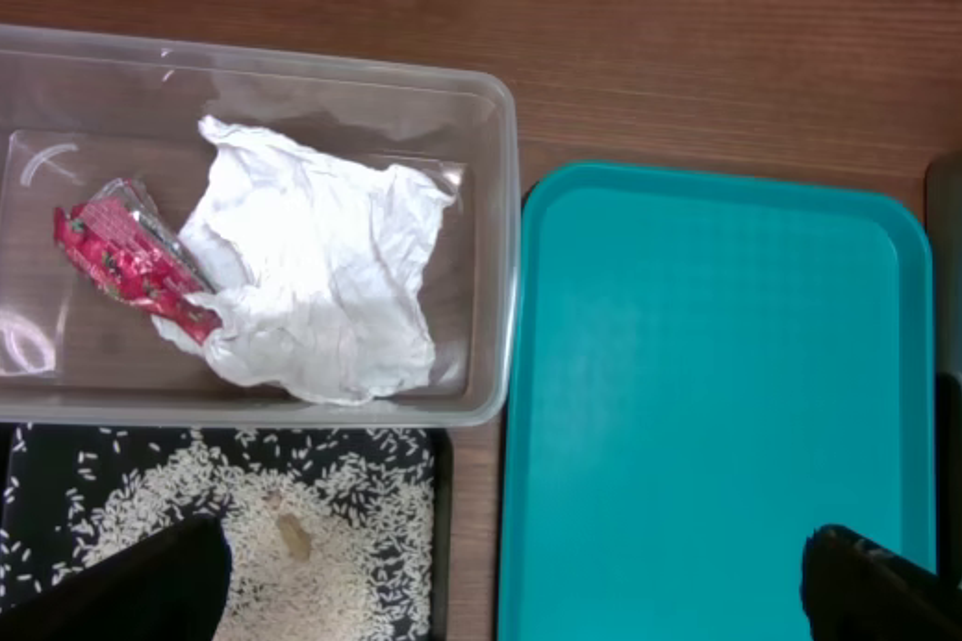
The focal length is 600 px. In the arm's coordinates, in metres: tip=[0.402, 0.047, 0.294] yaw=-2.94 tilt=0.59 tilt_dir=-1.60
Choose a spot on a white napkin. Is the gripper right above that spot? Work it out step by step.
White napkin: pixel (308, 232)
Going straight down, the gripper lands at: (447, 441)
Gap right in the image ≈ -0.089 m
Gap up in the image ≈ 0.128 m
Image right, in the arm's axes = (cos(yaw), sin(yaw)) = (cos(-2.94), sin(-2.94)) = (-0.980, -0.200)
Image up, in the arm's axes = (-sin(yaw), cos(yaw)) = (0.200, -0.980)
Move = gap right × image right + gap up × image up = -0.089 × (-0.980, -0.200) + 0.128 × (0.200, -0.980) = (0.113, -0.108) m
New position = tip + move = (0.402, 0.047) + (0.113, -0.108) = (0.515, -0.061) m
Distance to move = √(0.113² + (-0.108)²) = 0.156 m
Lined up (within 0.02 m)? 0.156 ≥ 0.02, so no
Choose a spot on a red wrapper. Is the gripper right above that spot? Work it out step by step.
Red wrapper: pixel (115, 239)
Going straight down, the gripper lands at: (447, 441)
Gap right in the image ≈ -0.194 m
Gap up in the image ≈ 0.115 m
Image right, in the arm's axes = (cos(yaw), sin(yaw)) = (cos(-2.94), sin(-2.94)) = (-0.980, -0.200)
Image up, in the arm's axes = (-sin(yaw), cos(yaw)) = (0.200, -0.980)
Move = gap right × image right + gap up × image up = -0.194 × (-0.980, -0.200) + 0.115 × (0.200, -0.980) = (0.213, -0.074) m
New position = tip + move = (0.402, 0.047) + (0.213, -0.074) = (0.615, -0.027) m
Distance to move = √(0.213² + (-0.074)²) = 0.225 m
Lined up (within 0.02 m)? 0.225 ≥ 0.02, so no
